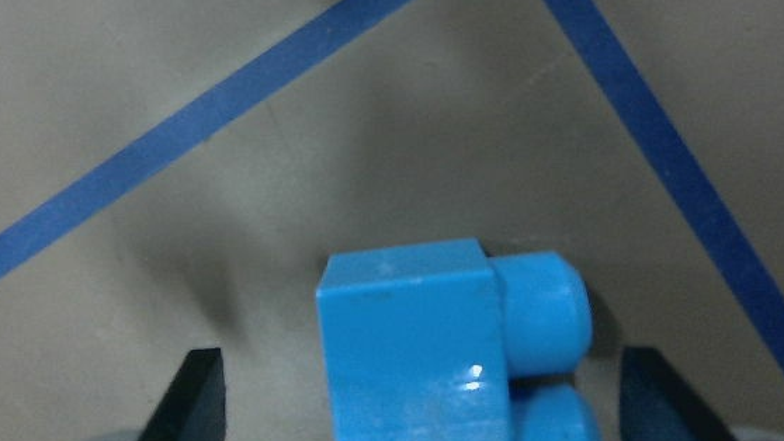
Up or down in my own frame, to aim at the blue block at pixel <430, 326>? Up
